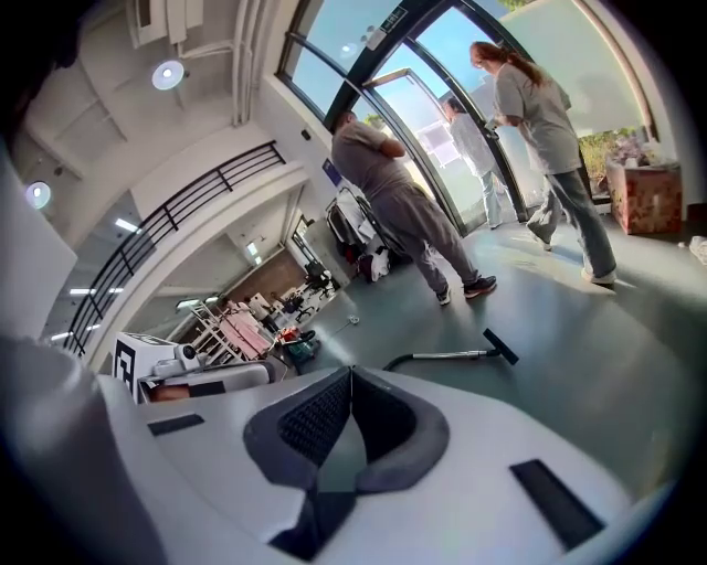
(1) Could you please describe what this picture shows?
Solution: The picture shows a tilted wide-angle view of a bright, high-ceilinged indoor space, with three people near glass doors, a smooth floor, and pale and dark parts of the device in the foreground.
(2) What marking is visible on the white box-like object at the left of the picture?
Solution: It bears a bold black-and-white geometric marking.
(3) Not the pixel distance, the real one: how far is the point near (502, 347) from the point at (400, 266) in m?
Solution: about 1.97 m
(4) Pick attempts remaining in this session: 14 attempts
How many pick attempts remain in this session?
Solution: 14 attempts
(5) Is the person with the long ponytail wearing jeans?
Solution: Yes, that person is wearing blue jeans.
